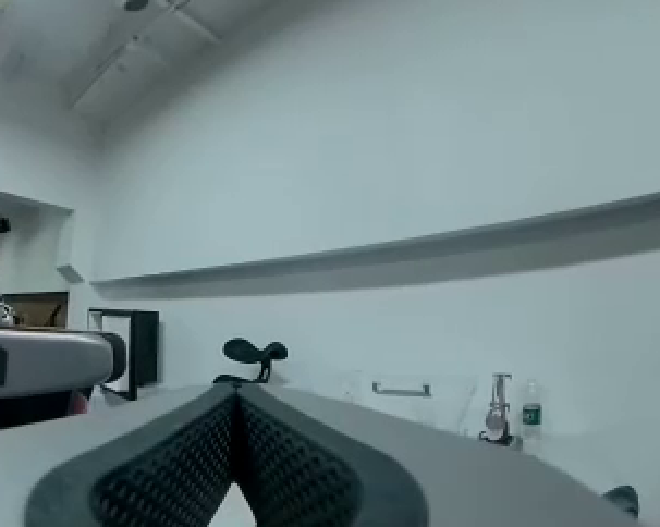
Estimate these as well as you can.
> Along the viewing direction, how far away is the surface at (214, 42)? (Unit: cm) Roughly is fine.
The camera is 188 centimeters from the surface at (214, 42).
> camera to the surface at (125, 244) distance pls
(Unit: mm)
Roughly 2139 millimeters.
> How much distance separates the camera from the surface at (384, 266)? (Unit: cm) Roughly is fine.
I'd estimate 142 centimeters.
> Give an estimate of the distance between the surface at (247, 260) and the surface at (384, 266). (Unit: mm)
They're about 646 millimeters apart.
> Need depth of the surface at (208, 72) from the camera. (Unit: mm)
I'd say 1913 millimeters.
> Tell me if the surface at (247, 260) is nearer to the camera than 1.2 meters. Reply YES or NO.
NO.
